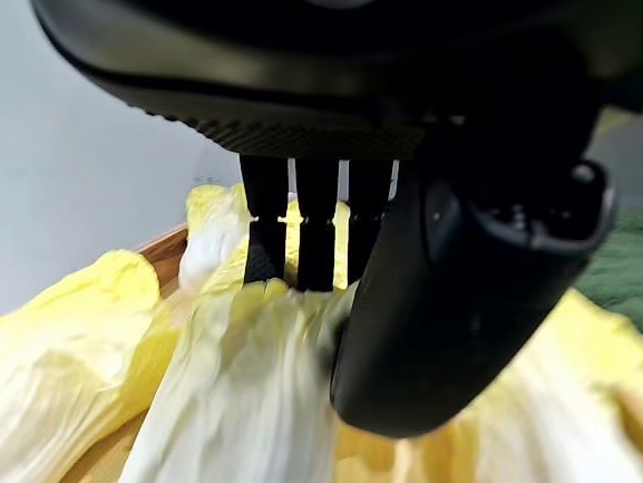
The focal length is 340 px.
Measured from the camera, the spot at pixel 359,128 is 0.062 metres away.
The spot at pixel 259,389 is at a depth of 0.096 metres.
In the real scene, the spot at pixel 254,144 and the spot at pixel 118,21 are separated by 0.038 metres, point to point.
The camera sees the spot at pixel 133,459 at a depth of 0.092 metres.
Of the spot at pixel 615,372 and the spot at pixel 392,434, the one sitting further away is the spot at pixel 615,372.
